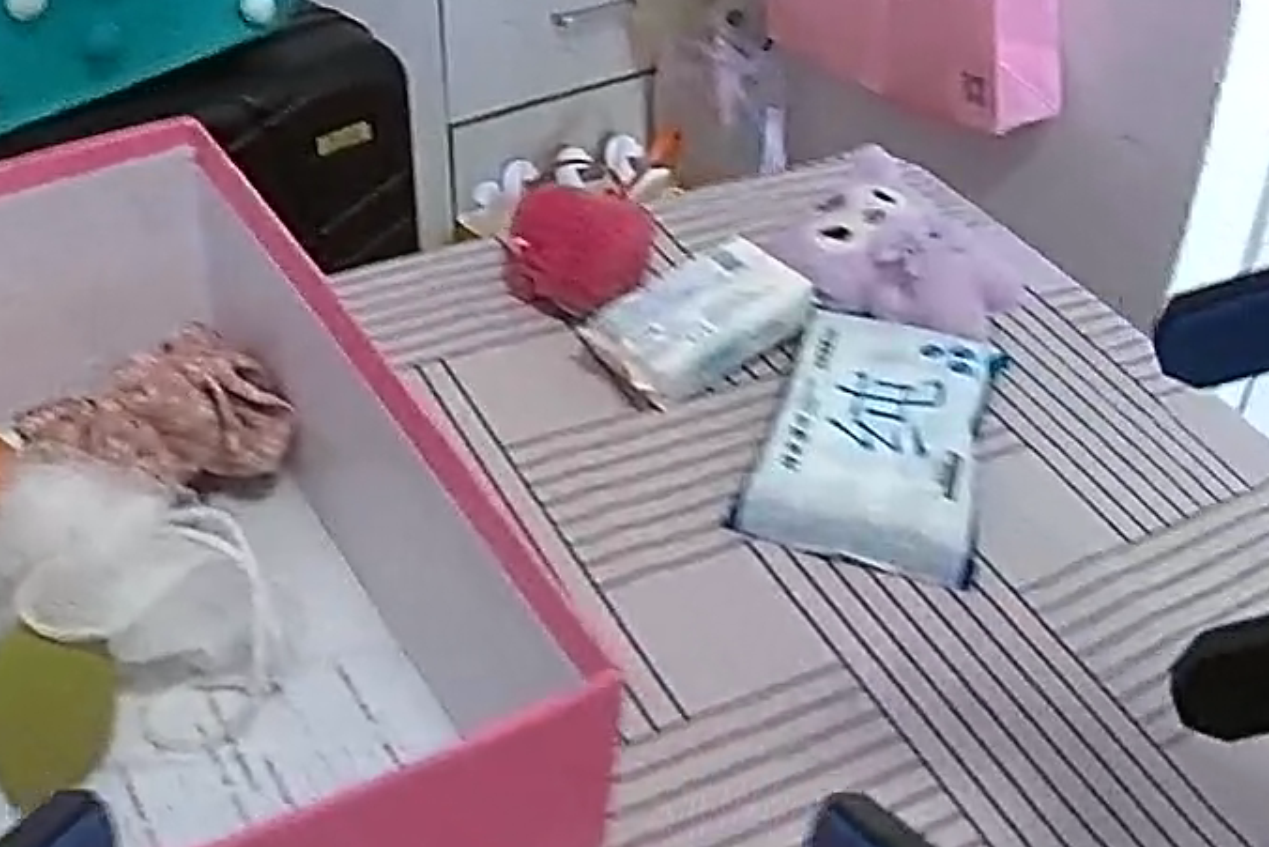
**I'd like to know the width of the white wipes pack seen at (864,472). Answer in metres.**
0.073

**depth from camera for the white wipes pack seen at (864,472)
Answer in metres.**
0.465

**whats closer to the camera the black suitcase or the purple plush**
purple plush

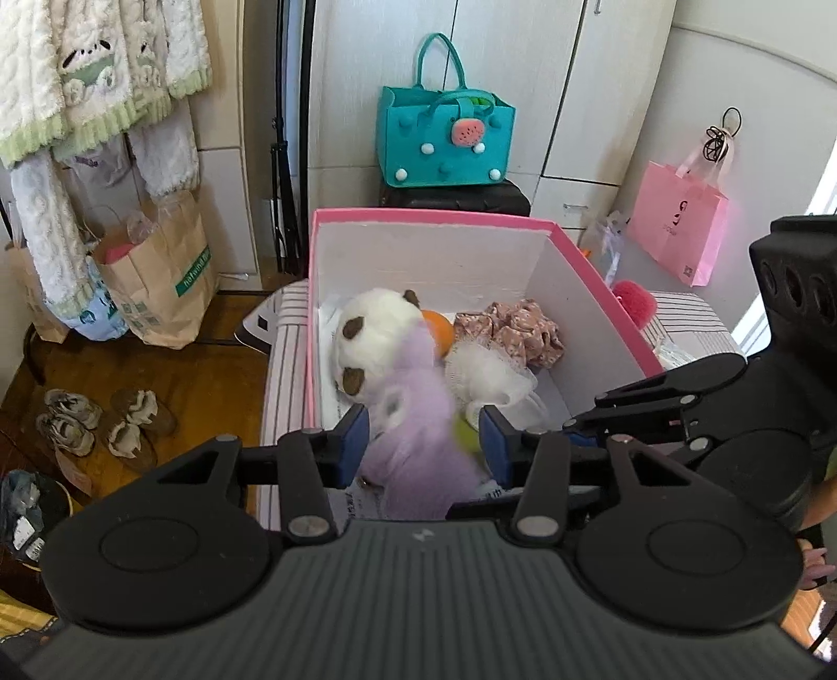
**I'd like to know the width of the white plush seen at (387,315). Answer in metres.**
0.043

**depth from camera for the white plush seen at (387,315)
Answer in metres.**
0.253

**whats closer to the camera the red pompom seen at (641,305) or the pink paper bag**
red pompom

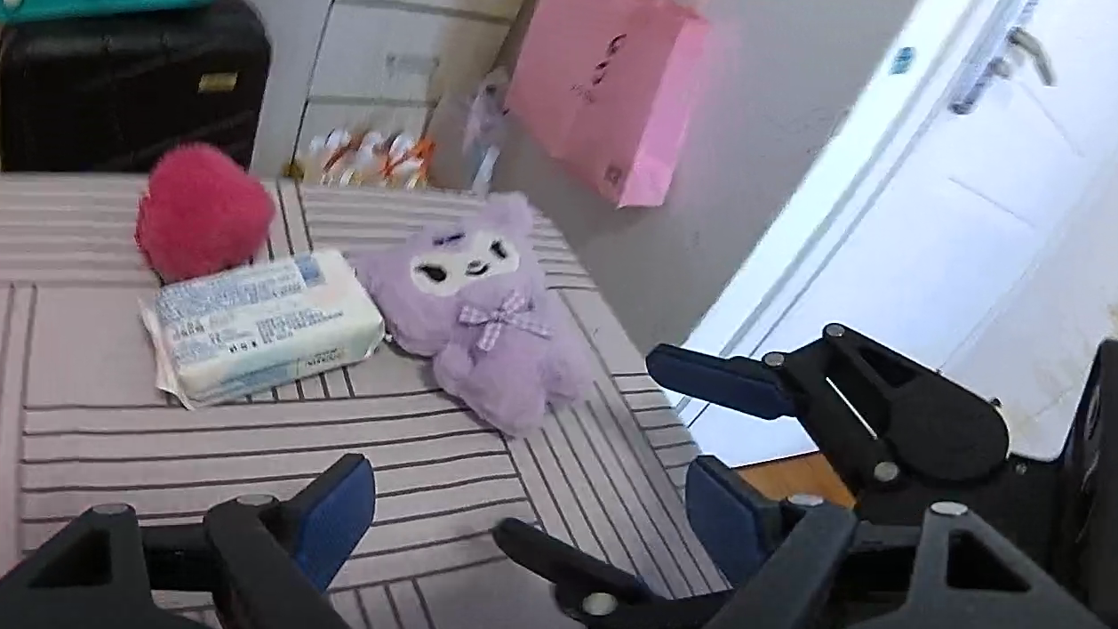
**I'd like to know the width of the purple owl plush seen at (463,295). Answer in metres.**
0.063

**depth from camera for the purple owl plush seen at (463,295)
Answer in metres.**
0.261

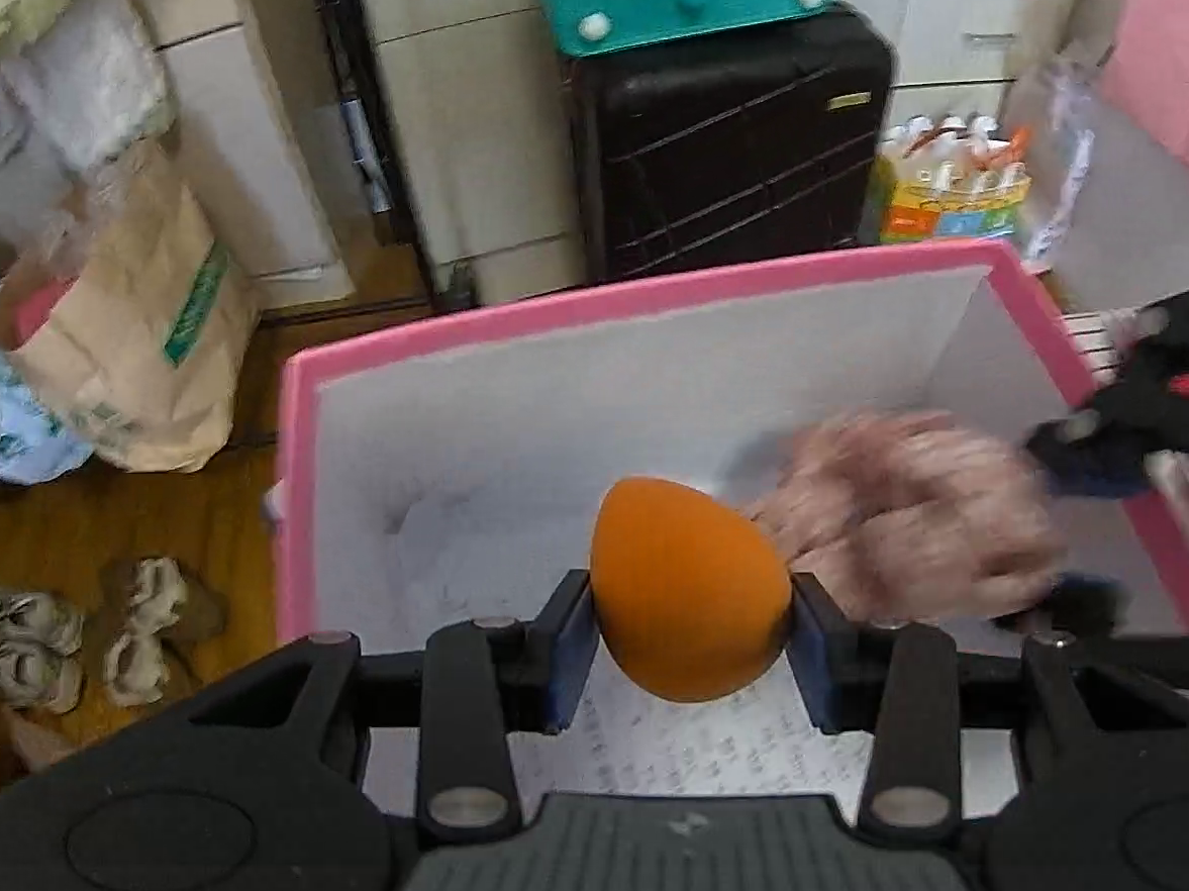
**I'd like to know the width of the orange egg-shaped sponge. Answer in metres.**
0.037

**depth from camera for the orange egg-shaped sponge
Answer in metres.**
0.132

